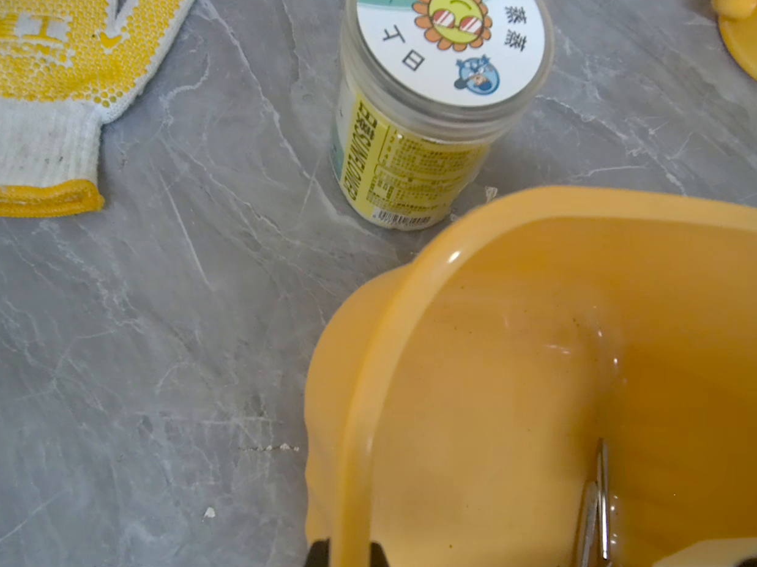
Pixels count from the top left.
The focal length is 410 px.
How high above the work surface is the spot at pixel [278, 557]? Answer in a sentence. It's 0.0 centimeters up.
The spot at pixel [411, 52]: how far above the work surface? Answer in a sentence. Its height is 8.2 centimeters.
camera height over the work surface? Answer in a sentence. It's 19.7 centimeters up.
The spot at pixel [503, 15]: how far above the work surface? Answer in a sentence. It's 8.3 centimeters up.
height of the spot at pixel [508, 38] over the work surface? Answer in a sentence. Its height is 8.3 centimeters.
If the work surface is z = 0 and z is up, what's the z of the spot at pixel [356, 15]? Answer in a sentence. Its height is 8.2 centimeters.
